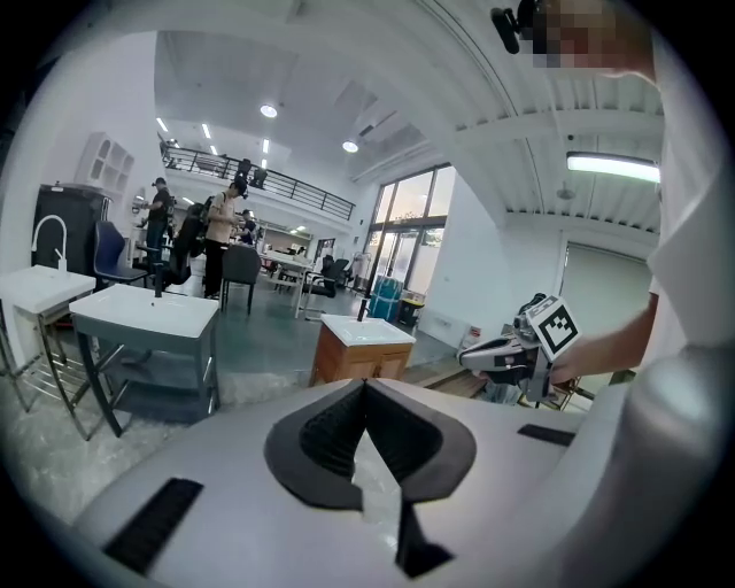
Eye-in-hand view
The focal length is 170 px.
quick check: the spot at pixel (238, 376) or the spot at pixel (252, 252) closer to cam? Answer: the spot at pixel (238, 376)
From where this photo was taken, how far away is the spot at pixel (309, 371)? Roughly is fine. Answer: ~124 centimetres
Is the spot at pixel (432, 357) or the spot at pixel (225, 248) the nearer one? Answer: the spot at pixel (225, 248)
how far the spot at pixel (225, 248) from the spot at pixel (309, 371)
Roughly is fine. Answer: ~159 centimetres
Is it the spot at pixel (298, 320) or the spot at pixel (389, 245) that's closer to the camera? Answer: the spot at pixel (298, 320)
